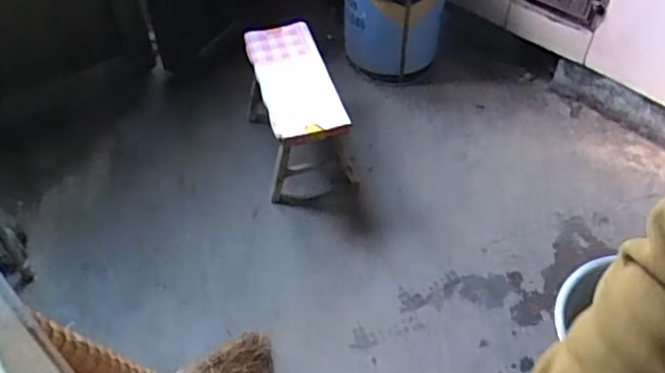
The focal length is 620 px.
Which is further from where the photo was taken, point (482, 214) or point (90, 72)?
point (90, 72)

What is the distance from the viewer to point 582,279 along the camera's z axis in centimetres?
119.5

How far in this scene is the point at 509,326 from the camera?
1231 millimetres

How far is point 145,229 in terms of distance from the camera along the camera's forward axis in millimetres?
1402

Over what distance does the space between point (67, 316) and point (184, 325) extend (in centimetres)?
25.0

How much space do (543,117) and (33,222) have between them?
1.33m

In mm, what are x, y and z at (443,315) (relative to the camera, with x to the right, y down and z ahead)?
(228, 264, 1260)

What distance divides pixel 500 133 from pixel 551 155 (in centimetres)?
14.6

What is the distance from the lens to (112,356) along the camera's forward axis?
0.76m

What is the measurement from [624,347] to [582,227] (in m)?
1.20

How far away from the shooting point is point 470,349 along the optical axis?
3.957 feet

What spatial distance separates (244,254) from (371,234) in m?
0.29

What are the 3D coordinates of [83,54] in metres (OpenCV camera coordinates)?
(-0.661, -0.350, 1.639)

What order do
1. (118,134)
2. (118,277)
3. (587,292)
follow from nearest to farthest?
(587,292)
(118,277)
(118,134)

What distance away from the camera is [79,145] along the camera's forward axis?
1.56 metres

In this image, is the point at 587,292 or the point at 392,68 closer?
the point at 587,292

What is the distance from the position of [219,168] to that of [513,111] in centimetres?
81.1

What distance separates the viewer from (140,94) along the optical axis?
71.58 inches

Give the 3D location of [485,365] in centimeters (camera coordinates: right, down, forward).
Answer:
(29.5, 34.6, 118.3)

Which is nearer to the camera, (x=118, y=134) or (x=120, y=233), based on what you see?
(x=120, y=233)

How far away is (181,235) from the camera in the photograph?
1.39 metres

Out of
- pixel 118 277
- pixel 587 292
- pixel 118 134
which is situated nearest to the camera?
pixel 587 292

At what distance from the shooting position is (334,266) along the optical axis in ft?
4.40
